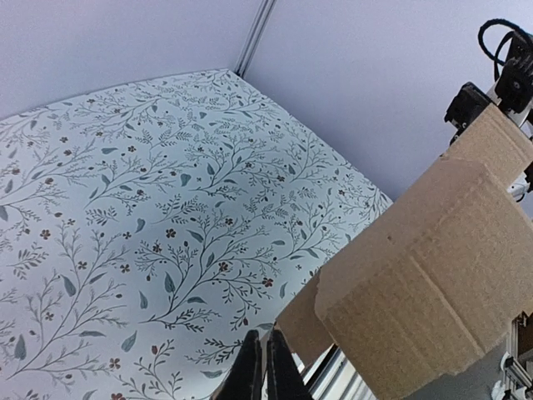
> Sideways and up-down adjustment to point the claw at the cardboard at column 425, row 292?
right 2.7 in, up 0.3 in
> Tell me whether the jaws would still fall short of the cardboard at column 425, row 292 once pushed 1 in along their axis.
no
